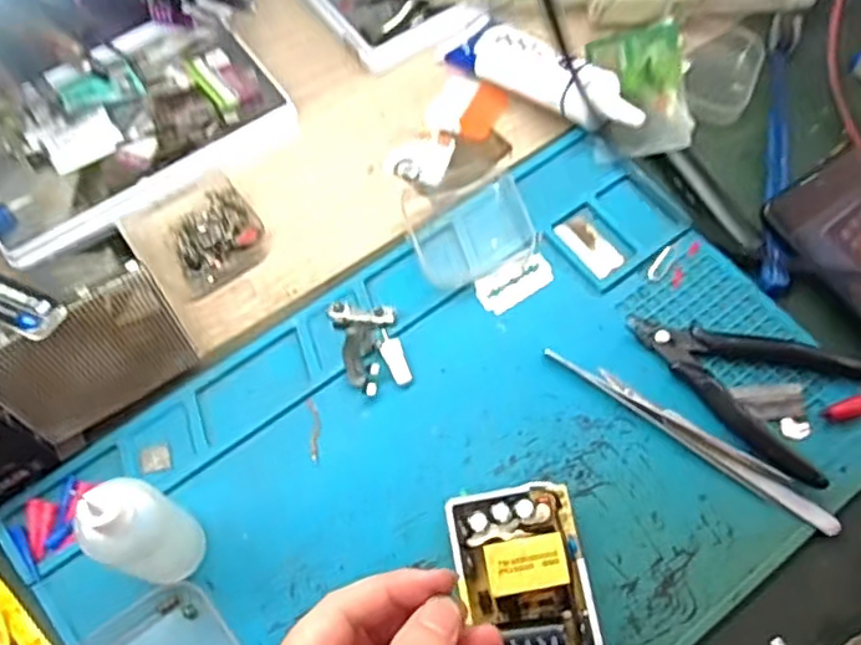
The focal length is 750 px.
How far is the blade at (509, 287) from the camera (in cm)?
40.5
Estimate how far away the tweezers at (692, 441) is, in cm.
37.3
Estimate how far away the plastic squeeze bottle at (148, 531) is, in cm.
31.2
